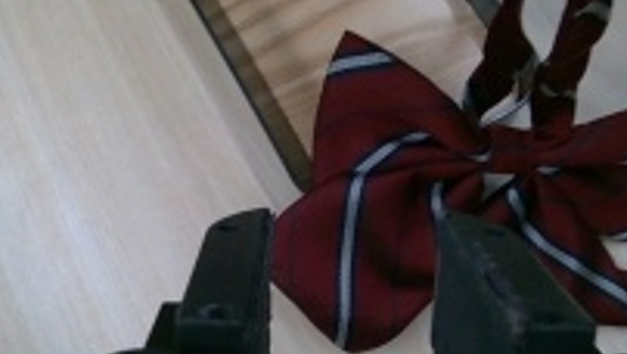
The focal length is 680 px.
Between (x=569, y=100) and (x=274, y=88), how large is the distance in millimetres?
114

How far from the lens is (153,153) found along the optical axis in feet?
0.93

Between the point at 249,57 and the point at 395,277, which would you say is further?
the point at 249,57

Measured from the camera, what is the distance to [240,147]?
28.0 centimetres

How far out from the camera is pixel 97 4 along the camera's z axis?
301 mm

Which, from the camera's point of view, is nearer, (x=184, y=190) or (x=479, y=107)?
(x=479, y=107)

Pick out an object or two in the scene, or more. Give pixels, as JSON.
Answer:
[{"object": "red bow tie", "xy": [439, 181]}]

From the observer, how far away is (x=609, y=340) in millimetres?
253

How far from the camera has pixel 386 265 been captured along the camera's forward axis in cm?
24.0

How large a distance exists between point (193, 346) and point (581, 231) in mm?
201

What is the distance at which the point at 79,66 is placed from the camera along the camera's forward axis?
29.4 centimetres

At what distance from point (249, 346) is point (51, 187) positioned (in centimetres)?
23.5

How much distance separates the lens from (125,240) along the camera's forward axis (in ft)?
0.90

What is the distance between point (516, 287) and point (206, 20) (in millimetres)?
234

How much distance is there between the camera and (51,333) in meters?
0.27

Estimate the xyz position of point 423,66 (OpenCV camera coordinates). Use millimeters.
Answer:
(43, -43, 272)

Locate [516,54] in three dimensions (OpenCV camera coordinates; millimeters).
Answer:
(59, -36, 202)

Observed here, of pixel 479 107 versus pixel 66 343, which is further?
pixel 66 343
